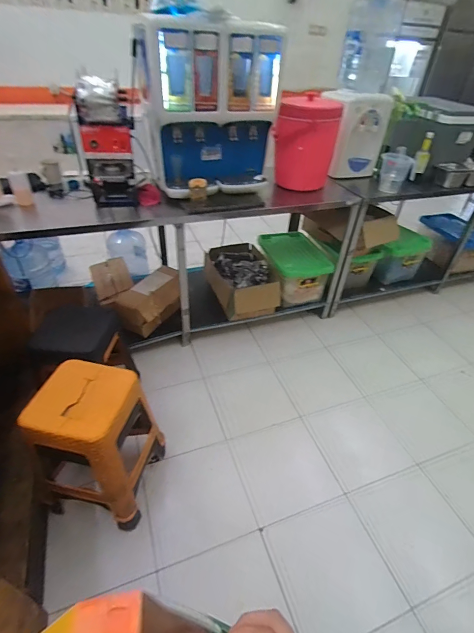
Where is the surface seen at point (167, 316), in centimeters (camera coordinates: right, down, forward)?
(-41.5, -0.1, 199.9)

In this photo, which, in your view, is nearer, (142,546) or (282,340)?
(142,546)

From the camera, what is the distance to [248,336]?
2.184 meters

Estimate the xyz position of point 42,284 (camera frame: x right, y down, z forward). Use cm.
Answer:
(-145.4, -24.0, 249.9)

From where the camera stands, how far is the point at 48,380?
1175mm

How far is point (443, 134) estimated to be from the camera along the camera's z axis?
210.8 centimetres

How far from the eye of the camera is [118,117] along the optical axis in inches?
56.74

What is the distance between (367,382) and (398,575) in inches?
38.49

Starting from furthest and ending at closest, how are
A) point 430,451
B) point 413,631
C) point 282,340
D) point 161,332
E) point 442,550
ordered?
point 282,340
point 161,332
point 430,451
point 442,550
point 413,631

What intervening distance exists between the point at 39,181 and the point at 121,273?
66.3cm

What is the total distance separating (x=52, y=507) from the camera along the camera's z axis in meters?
1.373

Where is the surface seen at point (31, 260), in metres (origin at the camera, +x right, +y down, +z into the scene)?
(-1.435, -0.389, 2.336)

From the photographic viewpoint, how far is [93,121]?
1.434 meters

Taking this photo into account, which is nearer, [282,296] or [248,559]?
[248,559]

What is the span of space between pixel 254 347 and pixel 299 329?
15.39 inches

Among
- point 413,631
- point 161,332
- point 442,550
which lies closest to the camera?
point 413,631

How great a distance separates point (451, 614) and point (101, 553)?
4.359 ft

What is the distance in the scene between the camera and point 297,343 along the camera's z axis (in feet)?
7.390

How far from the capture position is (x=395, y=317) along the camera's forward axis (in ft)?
7.888

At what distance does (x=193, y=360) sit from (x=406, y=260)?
1670mm

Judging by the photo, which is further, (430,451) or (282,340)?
(282,340)

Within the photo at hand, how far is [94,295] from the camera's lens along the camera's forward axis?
2097 millimetres

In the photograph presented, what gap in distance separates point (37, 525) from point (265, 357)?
1.374 m
